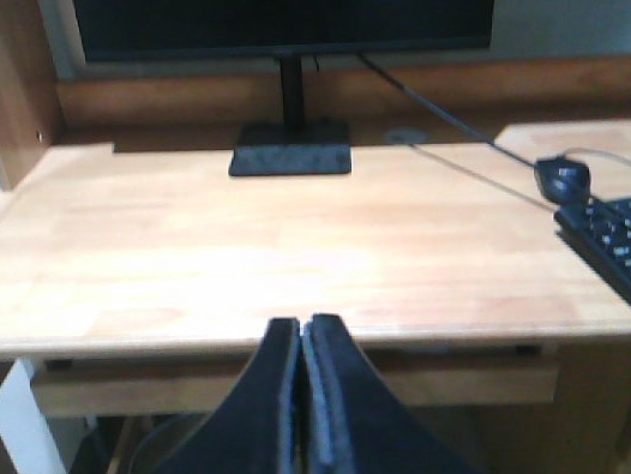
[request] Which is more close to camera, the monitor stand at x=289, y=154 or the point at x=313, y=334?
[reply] That would be the point at x=313, y=334.
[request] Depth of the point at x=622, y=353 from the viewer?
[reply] Looks like 67.2 cm.
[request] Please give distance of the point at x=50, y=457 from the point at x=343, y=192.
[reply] Somewhere around 81.1 cm.
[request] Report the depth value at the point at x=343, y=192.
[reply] Around 78.6 cm.
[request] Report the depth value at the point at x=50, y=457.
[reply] The camera is 114.9 cm from the point at x=50, y=457.
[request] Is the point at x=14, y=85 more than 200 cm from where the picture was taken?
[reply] Nope
